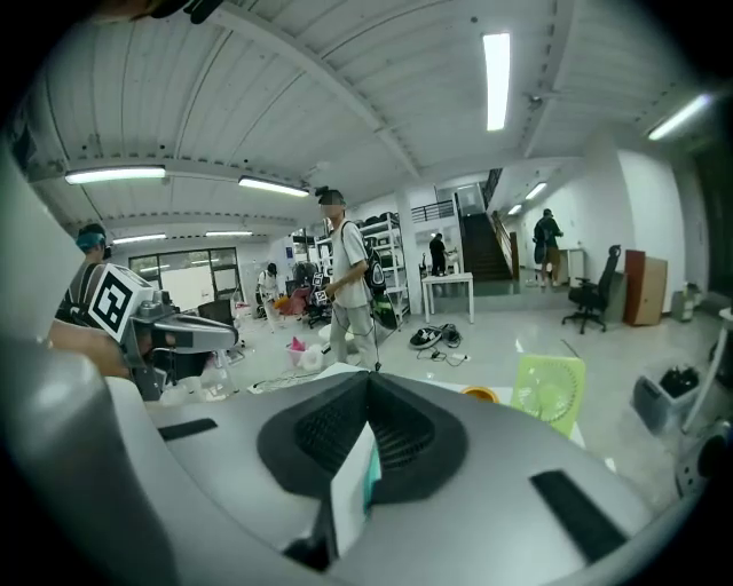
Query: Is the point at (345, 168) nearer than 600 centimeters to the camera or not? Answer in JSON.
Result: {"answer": true}
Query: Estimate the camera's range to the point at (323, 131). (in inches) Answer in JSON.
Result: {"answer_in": 65.3}
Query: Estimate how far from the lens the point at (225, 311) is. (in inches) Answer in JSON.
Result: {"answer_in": 85.1}
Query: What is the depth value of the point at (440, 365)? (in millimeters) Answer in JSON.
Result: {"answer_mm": 1623}
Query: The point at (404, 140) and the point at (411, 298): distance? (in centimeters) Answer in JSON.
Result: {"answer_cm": 275.9}
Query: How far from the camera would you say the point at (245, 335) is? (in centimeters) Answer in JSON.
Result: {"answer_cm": 346.0}
